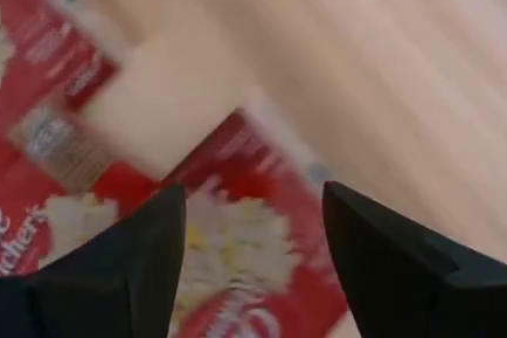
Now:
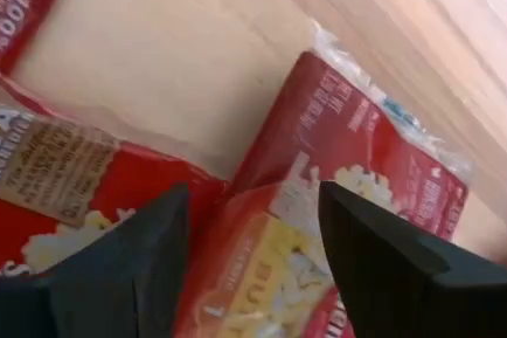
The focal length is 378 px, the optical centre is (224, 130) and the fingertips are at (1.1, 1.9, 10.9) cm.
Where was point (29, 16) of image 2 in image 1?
[94, 80]
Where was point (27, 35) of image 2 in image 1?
[91, 89]
